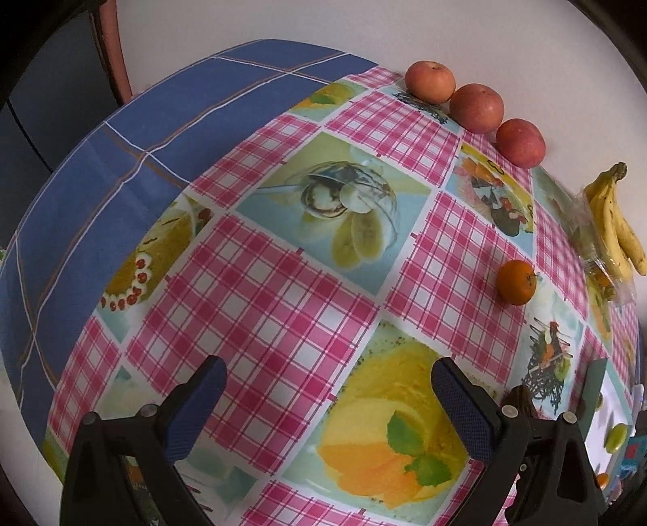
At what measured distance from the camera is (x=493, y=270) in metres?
0.172

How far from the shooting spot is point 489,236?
0.596ft

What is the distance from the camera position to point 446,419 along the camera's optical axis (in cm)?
13.1

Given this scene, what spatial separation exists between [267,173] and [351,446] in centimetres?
19.6

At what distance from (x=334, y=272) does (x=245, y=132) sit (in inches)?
6.24

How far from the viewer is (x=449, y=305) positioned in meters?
0.157

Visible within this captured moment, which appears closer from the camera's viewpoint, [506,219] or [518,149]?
[506,219]

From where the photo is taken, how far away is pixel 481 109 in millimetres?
208

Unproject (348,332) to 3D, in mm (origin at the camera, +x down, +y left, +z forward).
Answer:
(28, -12, 143)

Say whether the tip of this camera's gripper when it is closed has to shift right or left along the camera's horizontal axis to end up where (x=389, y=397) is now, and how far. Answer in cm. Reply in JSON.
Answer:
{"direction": "right", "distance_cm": 3.7}

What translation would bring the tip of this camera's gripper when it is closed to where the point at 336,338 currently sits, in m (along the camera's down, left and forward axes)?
(-0.004, -0.005, 0.010)

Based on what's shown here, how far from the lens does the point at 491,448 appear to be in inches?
2.09

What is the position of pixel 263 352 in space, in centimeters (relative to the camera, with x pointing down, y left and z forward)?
(3.8, 3.6, 13.3)

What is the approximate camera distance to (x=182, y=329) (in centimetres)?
13.0

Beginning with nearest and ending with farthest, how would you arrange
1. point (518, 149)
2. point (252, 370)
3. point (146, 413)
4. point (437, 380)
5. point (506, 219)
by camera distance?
point (146, 413) → point (437, 380) → point (252, 370) → point (506, 219) → point (518, 149)

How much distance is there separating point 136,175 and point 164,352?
16.6 cm

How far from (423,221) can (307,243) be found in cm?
9.1

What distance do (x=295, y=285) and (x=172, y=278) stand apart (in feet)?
0.269

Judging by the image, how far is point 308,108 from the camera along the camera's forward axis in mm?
209

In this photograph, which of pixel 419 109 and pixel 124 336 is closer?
pixel 124 336

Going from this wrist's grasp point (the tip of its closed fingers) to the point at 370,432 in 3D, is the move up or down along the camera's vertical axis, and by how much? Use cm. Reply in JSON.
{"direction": "down", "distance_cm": 5.0}

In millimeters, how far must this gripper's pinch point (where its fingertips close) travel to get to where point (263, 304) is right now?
45

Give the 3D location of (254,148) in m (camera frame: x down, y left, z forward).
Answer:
(-0.116, 0.062, 0.183)

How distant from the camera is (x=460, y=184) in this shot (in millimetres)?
195

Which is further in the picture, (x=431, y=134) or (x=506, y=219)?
(x=431, y=134)

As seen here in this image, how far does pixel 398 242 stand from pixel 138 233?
7.64 inches

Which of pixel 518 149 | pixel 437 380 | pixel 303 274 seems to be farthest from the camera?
pixel 518 149
